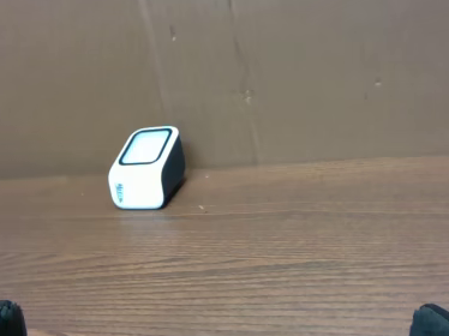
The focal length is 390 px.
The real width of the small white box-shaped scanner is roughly 11.1 centimeters.
